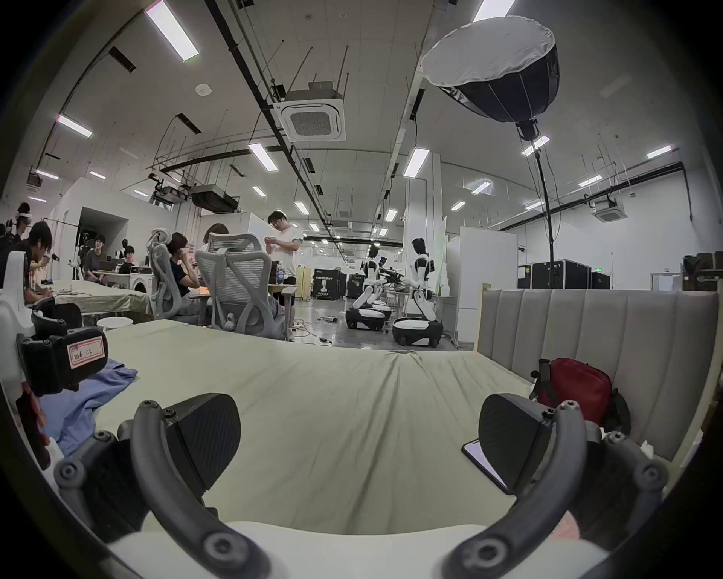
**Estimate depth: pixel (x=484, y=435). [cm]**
7.8 centimeters.

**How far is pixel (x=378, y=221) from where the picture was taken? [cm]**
790.7 centimeters.

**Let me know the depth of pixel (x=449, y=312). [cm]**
325.9 centimeters.

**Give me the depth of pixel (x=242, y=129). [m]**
3.950 meters.

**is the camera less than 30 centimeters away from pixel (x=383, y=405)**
Nope.

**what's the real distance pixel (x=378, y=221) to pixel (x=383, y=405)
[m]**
7.964 meters.

